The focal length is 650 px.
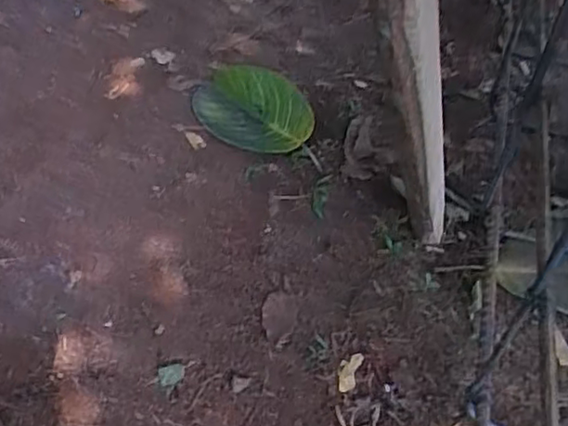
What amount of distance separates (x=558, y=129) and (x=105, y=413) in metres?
0.592

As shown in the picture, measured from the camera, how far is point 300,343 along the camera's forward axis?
606 mm

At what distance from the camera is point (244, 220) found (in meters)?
0.705

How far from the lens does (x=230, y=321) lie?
2.040 ft

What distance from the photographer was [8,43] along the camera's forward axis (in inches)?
39.31

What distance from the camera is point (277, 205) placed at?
0.725m

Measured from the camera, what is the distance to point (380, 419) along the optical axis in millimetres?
552

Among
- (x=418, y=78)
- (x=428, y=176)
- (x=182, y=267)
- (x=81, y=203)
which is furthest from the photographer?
(x=81, y=203)

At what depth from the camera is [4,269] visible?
0.661 meters

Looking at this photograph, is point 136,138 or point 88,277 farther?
point 136,138

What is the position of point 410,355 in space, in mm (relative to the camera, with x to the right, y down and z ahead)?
(114, 129, 599)

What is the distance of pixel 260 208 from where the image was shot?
717 millimetres

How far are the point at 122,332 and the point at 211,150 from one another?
267mm

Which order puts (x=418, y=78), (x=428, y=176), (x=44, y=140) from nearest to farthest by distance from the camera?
(x=418, y=78) < (x=428, y=176) < (x=44, y=140)

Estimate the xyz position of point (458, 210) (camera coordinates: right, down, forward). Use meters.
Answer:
(0.183, -0.003, 0.701)

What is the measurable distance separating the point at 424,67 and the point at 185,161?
1.301ft

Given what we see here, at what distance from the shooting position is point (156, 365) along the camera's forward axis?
587 millimetres

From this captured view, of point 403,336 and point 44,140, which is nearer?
point 403,336

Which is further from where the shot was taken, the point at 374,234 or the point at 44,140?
the point at 44,140

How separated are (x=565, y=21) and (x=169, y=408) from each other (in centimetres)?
84.4

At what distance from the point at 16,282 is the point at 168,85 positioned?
1.223 feet

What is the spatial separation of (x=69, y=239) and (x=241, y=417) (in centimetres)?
28.0

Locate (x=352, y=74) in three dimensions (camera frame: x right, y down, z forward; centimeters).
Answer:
(9.4, -19.1, 90.6)
